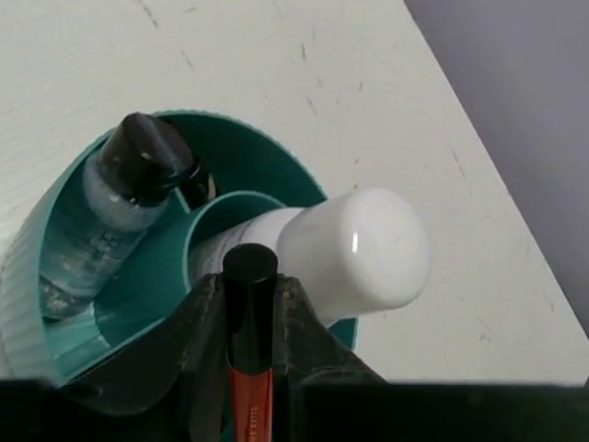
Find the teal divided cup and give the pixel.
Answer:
(42,291)

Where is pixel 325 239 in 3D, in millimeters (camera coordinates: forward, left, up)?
(155, -8, -5)

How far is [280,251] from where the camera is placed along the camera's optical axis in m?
0.170

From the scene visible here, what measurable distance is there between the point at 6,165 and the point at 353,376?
9.96 inches

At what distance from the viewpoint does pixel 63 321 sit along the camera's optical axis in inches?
9.53

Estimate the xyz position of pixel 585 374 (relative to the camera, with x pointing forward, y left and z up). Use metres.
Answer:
(0.569, -0.291, -0.153)

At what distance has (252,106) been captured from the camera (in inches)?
15.26

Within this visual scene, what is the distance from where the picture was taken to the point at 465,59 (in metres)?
0.575

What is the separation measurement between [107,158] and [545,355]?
0.473 m

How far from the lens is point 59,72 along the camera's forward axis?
0.307m

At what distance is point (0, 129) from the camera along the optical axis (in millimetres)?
279

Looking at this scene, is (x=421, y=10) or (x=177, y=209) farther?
(x=421, y=10)

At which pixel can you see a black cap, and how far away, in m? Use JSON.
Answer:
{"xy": [250, 371], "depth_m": 0.159}

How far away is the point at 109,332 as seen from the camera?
0.782 feet

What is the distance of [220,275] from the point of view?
13.9 centimetres

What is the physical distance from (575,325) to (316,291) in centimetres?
51.1

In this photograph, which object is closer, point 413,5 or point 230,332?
point 230,332

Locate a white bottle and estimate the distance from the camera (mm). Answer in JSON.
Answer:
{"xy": [363, 249], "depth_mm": 151}

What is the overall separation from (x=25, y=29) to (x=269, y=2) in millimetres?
189
